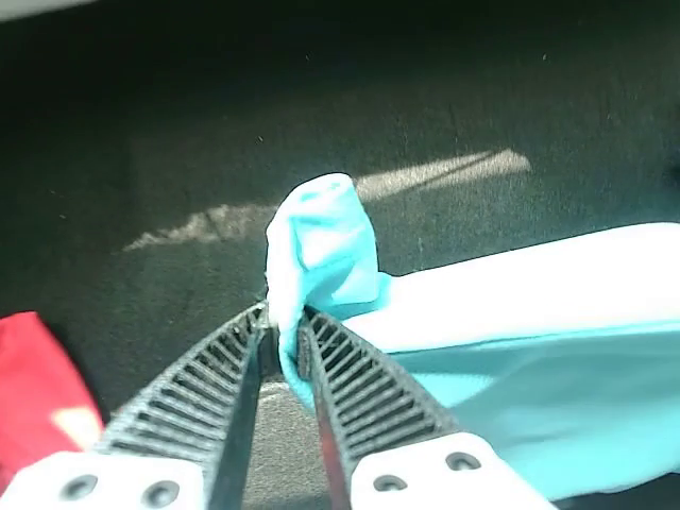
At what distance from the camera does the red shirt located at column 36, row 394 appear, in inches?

12.0in or so.

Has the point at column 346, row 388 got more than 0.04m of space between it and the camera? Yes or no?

yes

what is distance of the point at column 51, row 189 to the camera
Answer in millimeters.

About 338mm.

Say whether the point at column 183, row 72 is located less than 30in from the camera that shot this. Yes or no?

yes

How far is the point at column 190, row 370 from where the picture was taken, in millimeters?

Estimated at 102mm.

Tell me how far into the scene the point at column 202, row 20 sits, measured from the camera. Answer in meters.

It's roughly 0.344m from the lens.

